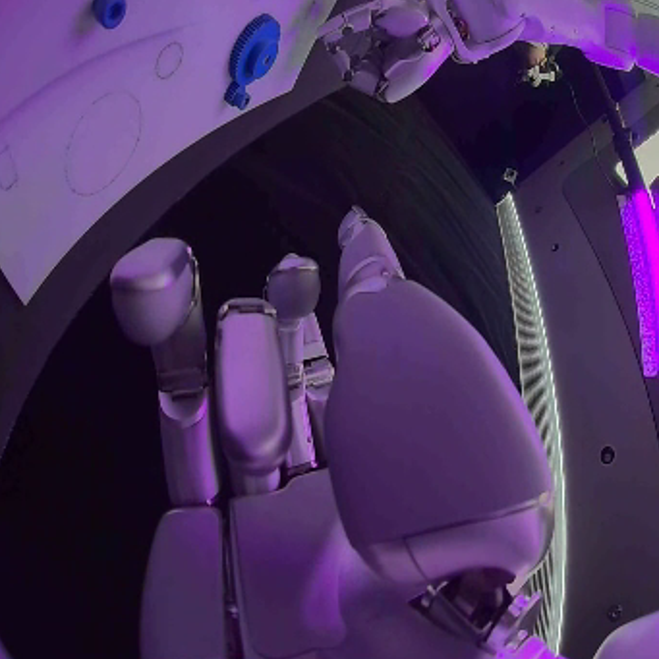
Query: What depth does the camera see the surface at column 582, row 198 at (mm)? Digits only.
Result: 1420
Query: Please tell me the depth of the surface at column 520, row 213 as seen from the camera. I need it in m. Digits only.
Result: 2.112
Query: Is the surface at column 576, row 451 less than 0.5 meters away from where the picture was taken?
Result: no
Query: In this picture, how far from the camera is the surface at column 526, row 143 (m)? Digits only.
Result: 1.968
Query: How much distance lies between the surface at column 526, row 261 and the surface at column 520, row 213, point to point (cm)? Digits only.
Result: 59.0
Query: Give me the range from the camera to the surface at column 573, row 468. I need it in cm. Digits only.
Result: 98.7
